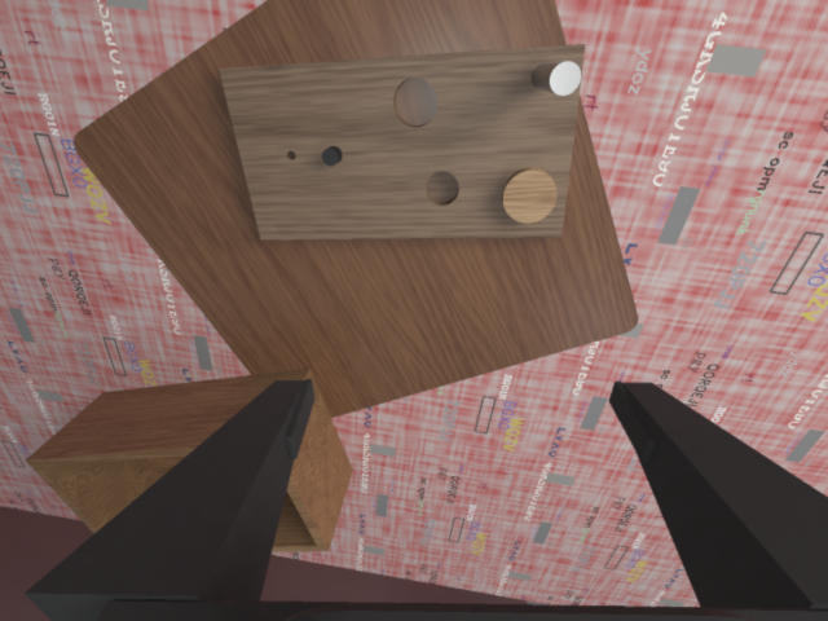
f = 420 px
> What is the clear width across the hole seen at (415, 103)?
approx. 2.4 cm
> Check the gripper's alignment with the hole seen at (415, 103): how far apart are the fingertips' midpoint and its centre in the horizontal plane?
approx. 6.0 cm
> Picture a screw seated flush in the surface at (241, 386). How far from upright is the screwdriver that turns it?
approx. 90°
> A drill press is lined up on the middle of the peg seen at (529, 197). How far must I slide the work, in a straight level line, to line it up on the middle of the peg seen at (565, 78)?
approx. 5.8 cm
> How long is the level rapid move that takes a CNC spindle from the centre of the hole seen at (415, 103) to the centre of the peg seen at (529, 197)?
approx. 7.9 cm
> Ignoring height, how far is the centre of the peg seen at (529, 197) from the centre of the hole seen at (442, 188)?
approx. 4.9 cm
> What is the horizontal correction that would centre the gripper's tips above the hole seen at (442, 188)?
approx. 1.7 cm
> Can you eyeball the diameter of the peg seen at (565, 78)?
approx. 1.1 cm
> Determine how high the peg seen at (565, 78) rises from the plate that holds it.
approx. 5.8 cm
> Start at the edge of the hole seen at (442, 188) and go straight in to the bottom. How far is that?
approx. 0.9 cm
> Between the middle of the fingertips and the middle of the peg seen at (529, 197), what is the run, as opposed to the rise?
approx. 3.4 cm
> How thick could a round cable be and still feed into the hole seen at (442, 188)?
approx. 1.9 cm
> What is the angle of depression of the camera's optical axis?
approx. 59°
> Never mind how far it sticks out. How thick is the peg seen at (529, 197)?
approx. 2.9 cm
